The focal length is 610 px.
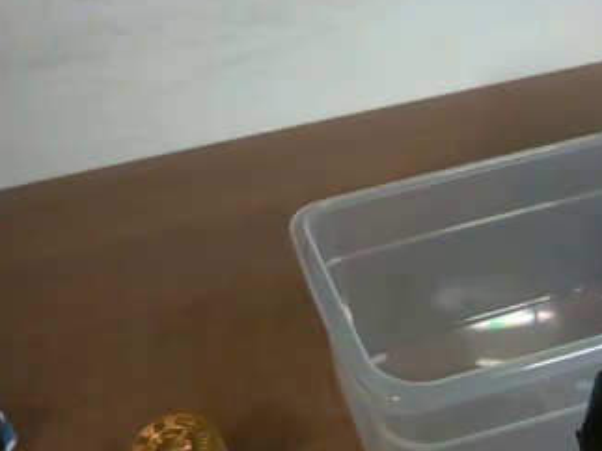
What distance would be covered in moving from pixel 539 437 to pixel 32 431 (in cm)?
25.9

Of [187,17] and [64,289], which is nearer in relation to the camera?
[64,289]

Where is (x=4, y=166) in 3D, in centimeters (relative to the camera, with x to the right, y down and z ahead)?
(-29.4, -5.8, 59.4)

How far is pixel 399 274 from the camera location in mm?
324

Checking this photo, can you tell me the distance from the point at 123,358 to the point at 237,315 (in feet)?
0.241

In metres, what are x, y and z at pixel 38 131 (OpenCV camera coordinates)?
(-0.257, -0.092, 0.585)

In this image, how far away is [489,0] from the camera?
617 millimetres

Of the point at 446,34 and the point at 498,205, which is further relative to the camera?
the point at 446,34

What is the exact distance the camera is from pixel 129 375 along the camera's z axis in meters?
0.358

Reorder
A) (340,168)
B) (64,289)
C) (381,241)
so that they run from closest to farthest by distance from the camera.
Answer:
(381,241) < (64,289) < (340,168)

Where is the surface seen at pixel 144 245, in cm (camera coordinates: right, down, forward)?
(-12.4, 1.5, 47.9)

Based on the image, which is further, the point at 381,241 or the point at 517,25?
the point at 517,25

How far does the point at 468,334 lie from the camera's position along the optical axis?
1.142 ft

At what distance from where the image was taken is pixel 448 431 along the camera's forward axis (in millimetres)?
206

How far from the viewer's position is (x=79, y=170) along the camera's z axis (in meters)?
0.613

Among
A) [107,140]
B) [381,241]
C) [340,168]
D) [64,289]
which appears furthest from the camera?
[107,140]

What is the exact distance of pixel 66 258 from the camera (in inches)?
18.81

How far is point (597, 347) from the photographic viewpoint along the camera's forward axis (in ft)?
0.656

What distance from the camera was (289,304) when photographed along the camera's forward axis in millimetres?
392

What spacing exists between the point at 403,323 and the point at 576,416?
0.430ft

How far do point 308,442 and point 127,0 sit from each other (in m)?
0.427

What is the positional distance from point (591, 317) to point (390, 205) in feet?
0.468

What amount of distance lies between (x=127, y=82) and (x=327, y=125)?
204mm
